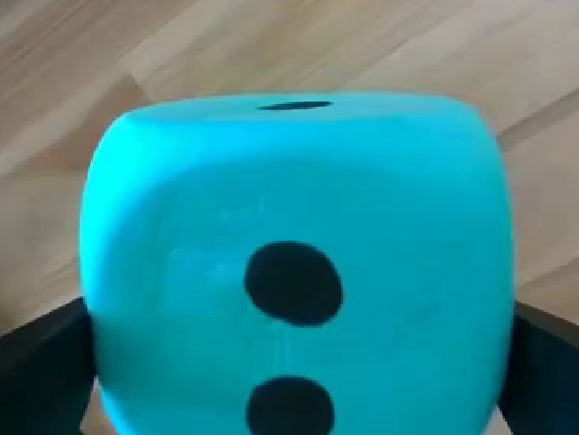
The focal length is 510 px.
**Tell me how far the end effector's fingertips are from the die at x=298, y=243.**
0.031 metres

